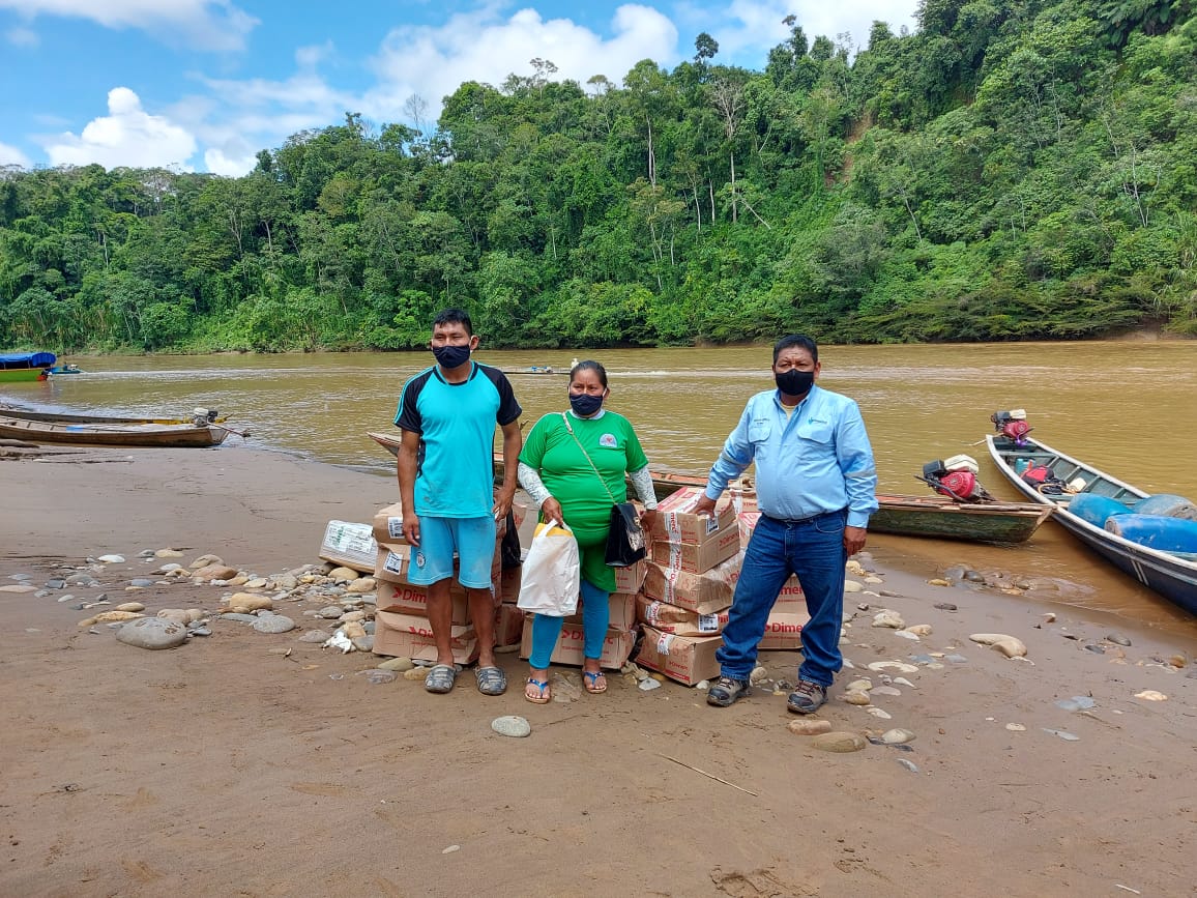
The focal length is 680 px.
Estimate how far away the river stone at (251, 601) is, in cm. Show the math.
Edges: (227, 602), (273, 603)
Actual span ≈ 31.6 cm
Span in pixels = sqrt((273 - 227)^2 + (603 - 602)^2) = 46 px
Depth = focal length * actual span / span in pixels = 680 * 31.6 / 46 = 467.1 cm
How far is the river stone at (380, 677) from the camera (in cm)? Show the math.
Edges: (356, 675), (398, 675)
Actual span ≈ 22.4 cm
Span in pixels = 398 - 356 = 42 px
Depth = focal length * actual span / span in pixels = 680 * 22.4 / 42 = 362.7 cm
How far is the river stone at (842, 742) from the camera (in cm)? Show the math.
Edges: (812, 742), (866, 742)
Actual span ≈ 25.6 cm
Span in pixels = 866 - 812 = 54 px
Depth = focal length * actual span / span in pixels = 680 * 25.6 / 54 = 322.4 cm
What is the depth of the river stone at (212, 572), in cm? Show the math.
Edges: (192, 574), (237, 570)
Actual span ≈ 36.2 cm
Span in pixels = sqrt((237 - 192)^2 + (574 - 570)^2) = 45 px
Depth = focal length * actual span / span in pixels = 680 * 36.2 / 45 = 547.0 cm
